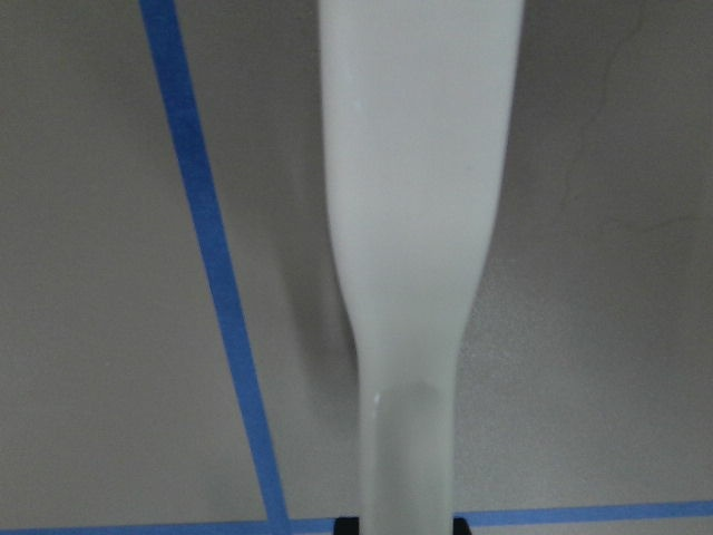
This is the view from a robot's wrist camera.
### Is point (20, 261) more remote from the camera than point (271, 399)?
no

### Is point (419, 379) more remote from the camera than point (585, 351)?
no

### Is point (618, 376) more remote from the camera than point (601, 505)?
no

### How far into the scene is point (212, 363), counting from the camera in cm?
20.1 cm

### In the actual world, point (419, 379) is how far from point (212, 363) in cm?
9.5 cm

